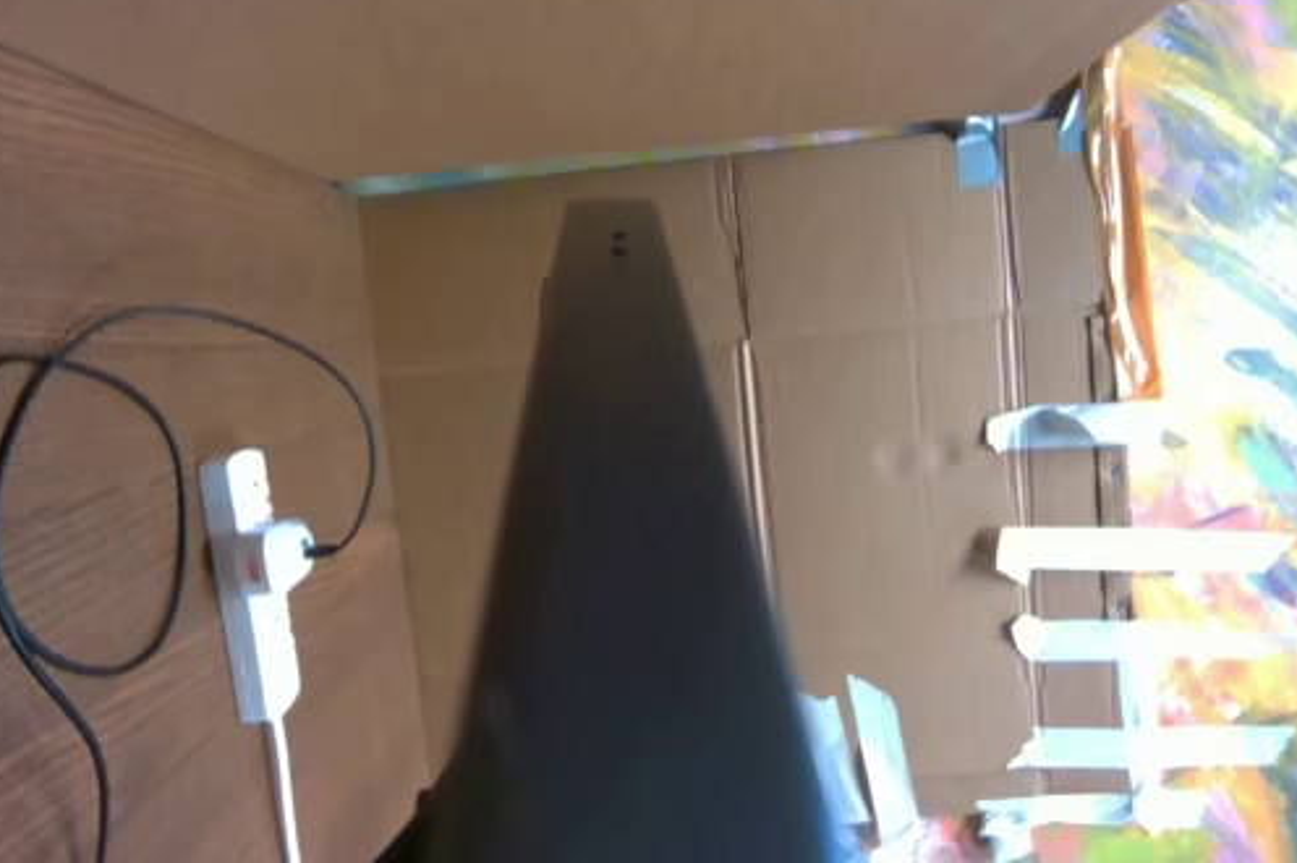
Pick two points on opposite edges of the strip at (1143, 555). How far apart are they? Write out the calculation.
True span ≈ 30.9 cm
Opposite edges: (997, 555), (1280, 555)
Span in pixels = 1280 − 997 = 283 px
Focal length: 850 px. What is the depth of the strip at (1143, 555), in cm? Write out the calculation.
Distance = focal length × true span ÷ span in pixels = 850 × 30.9 ÷ 283 = 92.8 cm
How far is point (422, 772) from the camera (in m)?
1.011
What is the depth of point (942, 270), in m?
0.948
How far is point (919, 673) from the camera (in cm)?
97.6
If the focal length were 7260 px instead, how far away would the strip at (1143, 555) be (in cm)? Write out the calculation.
Distance = focal length × true span ÷ span in pixels = 7260 × 30.9 ÷ 283 = 792.7 cm
